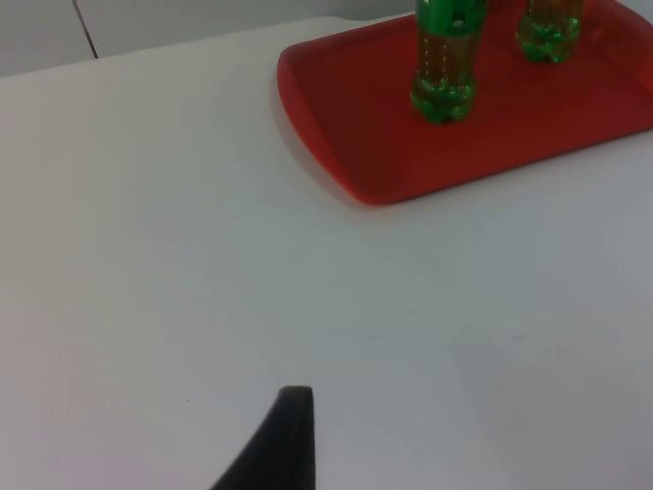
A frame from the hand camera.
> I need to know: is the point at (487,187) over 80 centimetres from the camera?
No.
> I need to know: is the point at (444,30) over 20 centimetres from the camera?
Yes.
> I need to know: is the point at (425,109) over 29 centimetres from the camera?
Yes.
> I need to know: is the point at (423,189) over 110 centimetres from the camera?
No.
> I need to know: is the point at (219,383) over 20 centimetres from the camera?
Yes.
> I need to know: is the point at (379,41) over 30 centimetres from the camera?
Yes.
